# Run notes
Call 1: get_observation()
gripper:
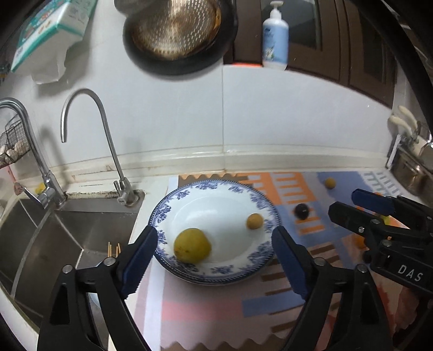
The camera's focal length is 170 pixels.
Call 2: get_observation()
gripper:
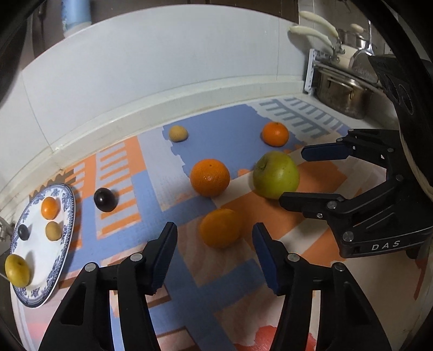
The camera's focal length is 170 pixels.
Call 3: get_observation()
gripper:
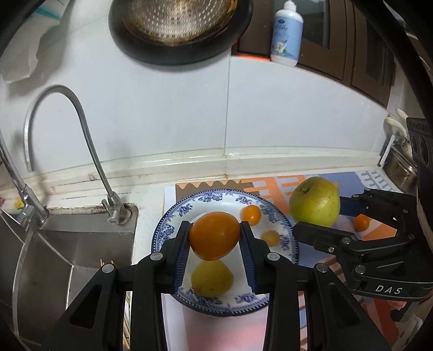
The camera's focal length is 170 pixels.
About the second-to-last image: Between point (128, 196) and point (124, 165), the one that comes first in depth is point (128, 196).
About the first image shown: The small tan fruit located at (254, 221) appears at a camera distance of 25.3 cm.
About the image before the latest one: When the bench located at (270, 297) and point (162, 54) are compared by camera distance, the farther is point (162, 54).
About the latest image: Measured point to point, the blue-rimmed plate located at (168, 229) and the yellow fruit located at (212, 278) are 11.6 cm apart.
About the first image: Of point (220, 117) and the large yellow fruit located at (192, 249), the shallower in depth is the large yellow fruit located at (192, 249).
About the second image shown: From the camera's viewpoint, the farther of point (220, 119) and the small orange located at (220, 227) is point (220, 119).
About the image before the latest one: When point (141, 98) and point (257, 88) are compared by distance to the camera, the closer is point (141, 98).
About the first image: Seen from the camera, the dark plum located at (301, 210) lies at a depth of 26.5 cm.
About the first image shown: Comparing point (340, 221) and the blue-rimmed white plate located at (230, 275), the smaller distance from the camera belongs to point (340, 221).
